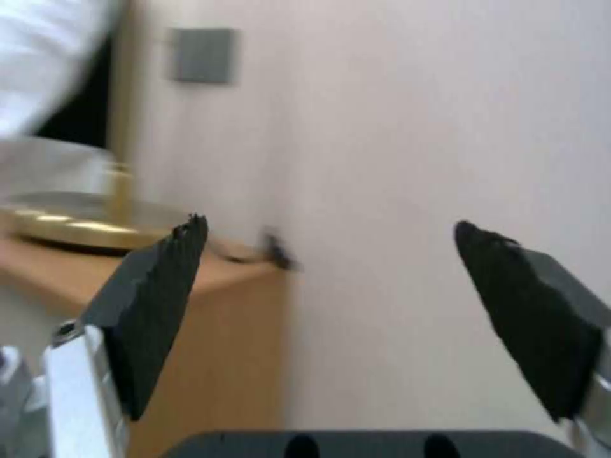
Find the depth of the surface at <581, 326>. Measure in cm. 7.5
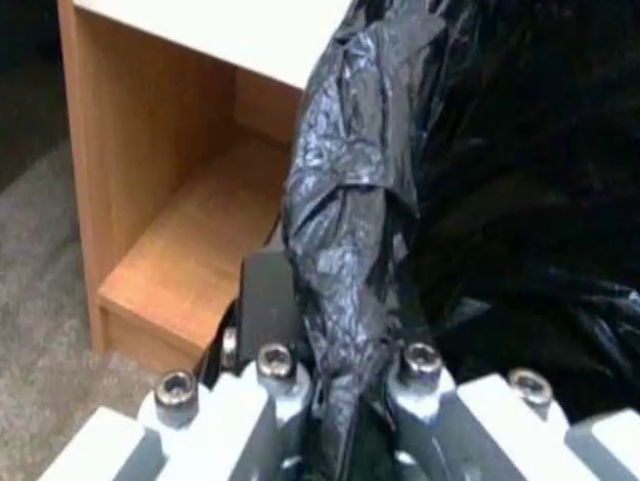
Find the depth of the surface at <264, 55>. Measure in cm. 27.3
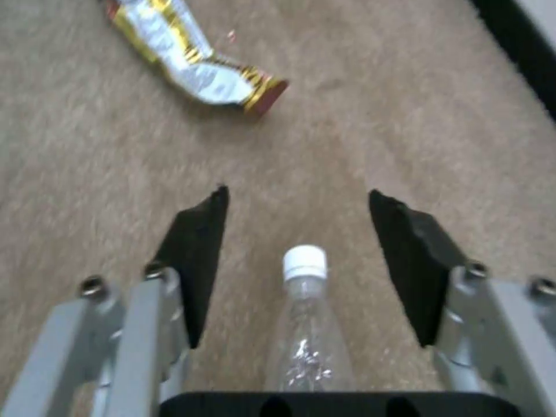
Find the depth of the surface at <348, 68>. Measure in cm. 35.9
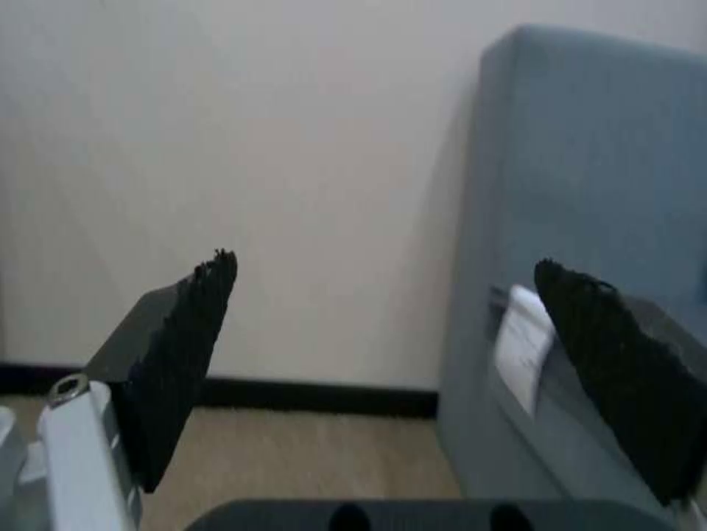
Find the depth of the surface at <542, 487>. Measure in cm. 38.5
